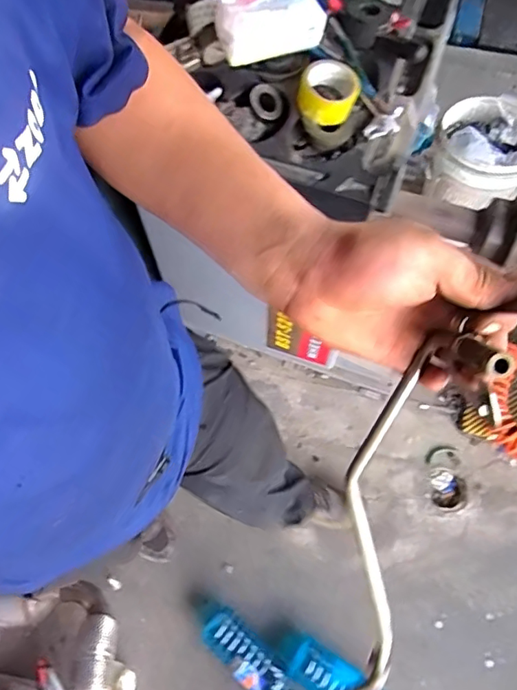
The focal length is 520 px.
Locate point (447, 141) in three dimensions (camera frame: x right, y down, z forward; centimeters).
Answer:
(46.9, -50.5, 131.0)

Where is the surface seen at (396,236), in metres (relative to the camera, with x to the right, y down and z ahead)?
(0.074, -0.058, 0.282)

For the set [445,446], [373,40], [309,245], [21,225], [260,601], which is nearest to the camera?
[21,225]

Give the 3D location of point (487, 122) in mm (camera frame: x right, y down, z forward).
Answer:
(596, -579, 1379)

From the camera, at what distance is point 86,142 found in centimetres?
36.2

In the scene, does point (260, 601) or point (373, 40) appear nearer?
point (373, 40)

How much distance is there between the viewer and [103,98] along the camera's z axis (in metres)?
0.340

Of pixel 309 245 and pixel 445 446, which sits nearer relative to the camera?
pixel 309 245

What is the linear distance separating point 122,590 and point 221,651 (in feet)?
0.943

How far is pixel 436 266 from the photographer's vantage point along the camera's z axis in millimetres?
283

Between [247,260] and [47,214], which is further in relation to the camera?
[247,260]

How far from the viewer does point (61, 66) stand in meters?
0.285

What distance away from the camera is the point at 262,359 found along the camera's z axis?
148.6 centimetres

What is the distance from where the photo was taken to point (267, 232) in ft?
1.016

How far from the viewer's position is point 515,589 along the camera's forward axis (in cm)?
127.4

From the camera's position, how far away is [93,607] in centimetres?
117.8

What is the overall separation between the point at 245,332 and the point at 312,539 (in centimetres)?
56.1

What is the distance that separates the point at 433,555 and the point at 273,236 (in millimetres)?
1197

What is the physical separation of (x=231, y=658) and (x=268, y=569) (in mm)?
216

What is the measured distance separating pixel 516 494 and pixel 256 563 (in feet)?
2.181

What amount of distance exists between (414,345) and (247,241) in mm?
128

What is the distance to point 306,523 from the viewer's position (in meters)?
1.287

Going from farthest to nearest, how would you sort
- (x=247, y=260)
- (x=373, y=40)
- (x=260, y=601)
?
(x=260, y=601), (x=373, y=40), (x=247, y=260)
